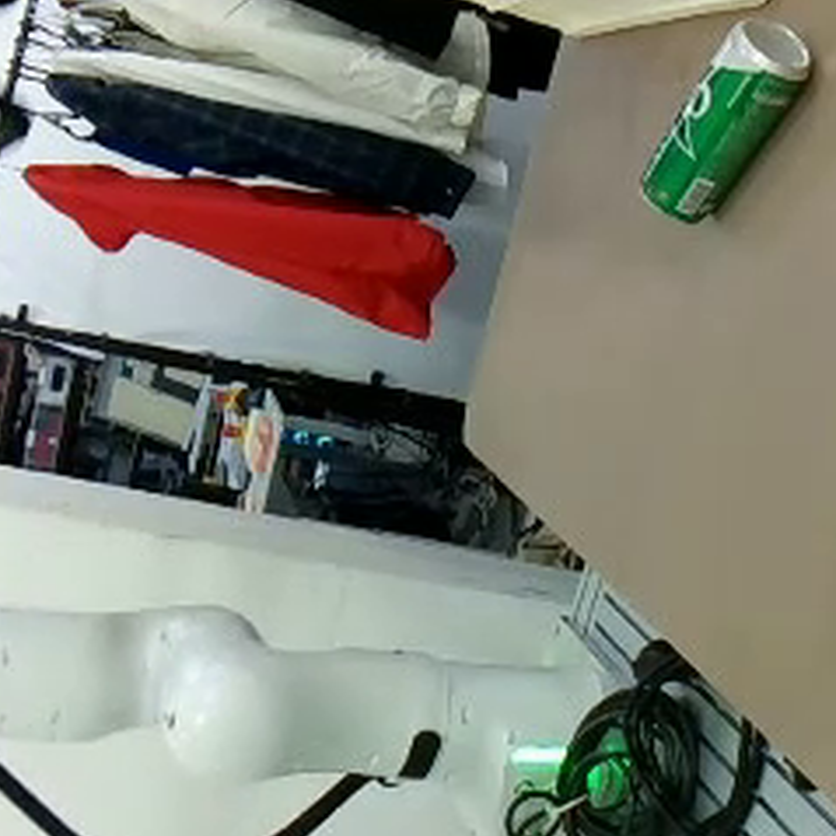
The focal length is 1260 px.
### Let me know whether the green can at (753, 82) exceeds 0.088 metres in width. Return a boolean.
False

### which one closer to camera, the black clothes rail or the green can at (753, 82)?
green can

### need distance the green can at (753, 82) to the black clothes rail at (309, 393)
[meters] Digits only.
2.55

